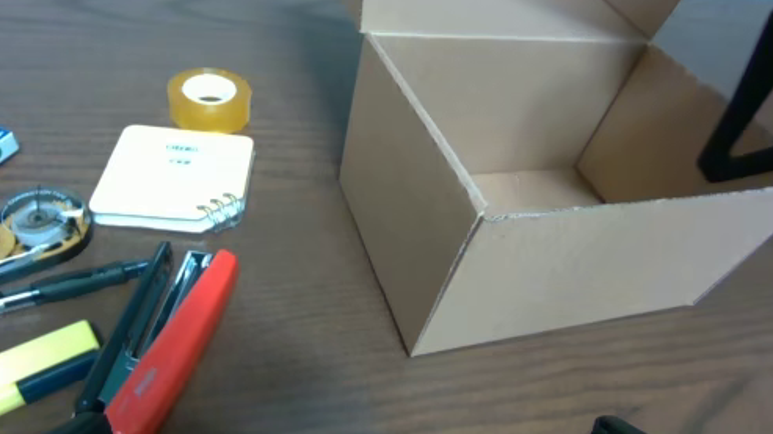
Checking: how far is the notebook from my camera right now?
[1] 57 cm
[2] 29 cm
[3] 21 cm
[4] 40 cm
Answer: 2
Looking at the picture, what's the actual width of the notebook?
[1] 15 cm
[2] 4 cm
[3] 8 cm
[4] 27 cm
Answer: 3
